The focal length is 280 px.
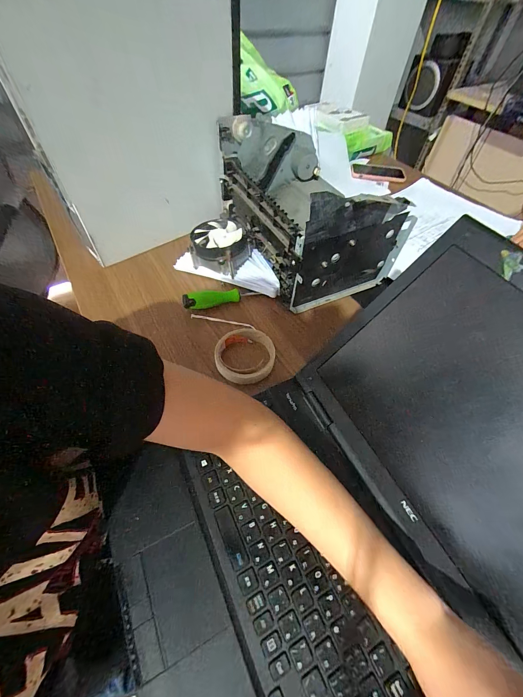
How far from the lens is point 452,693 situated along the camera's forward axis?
0.576ft

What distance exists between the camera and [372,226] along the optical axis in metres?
0.41

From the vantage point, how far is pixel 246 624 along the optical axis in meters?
0.24

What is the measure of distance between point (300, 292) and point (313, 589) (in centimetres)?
37.2

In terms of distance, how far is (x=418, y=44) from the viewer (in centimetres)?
132.3

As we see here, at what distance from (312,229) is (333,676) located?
1.457 ft

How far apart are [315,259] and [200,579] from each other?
15.68 inches

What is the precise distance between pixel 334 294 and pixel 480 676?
1.488 ft

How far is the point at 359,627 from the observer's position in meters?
0.24

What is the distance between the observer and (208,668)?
8.84 inches

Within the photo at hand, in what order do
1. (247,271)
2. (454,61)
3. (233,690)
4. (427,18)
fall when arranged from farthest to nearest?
(454,61) > (427,18) > (247,271) > (233,690)

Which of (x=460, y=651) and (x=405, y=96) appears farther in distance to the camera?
(x=405, y=96)

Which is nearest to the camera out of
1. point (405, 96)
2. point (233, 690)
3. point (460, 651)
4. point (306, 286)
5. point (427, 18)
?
point (460, 651)

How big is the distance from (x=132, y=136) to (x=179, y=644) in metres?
0.64

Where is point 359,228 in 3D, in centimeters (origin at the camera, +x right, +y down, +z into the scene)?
(14.1, -17.2, 40.2)

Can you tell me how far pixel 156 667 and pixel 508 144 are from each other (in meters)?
2.07

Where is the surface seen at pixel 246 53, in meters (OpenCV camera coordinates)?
(-0.035, -0.702, 0.665)

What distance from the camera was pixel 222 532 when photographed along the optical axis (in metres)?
0.28

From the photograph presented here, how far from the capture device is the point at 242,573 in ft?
0.85

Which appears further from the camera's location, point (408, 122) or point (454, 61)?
point (408, 122)

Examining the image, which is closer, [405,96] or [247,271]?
[247,271]

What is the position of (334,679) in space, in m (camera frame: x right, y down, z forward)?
(0.058, 0.265, 0.224)

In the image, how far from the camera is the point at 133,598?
0.25 m
